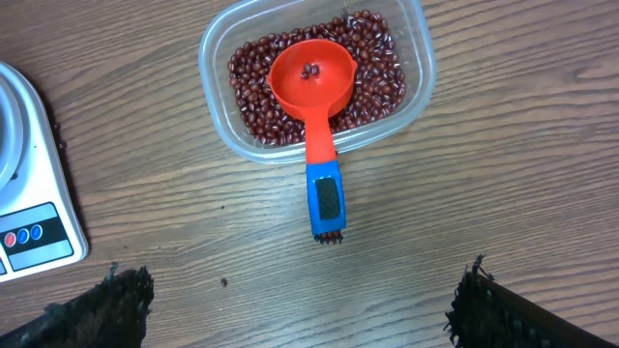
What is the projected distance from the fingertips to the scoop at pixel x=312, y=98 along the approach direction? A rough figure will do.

19 cm

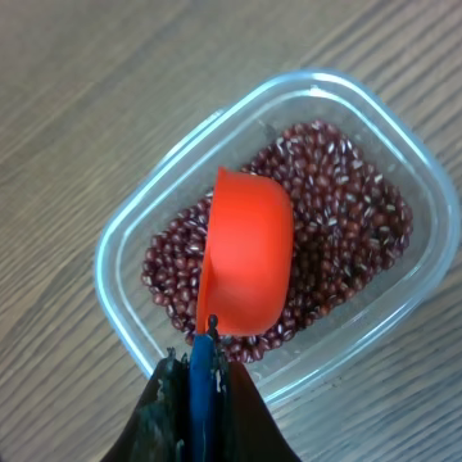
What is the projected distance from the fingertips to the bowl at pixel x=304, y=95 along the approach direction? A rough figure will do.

12 cm

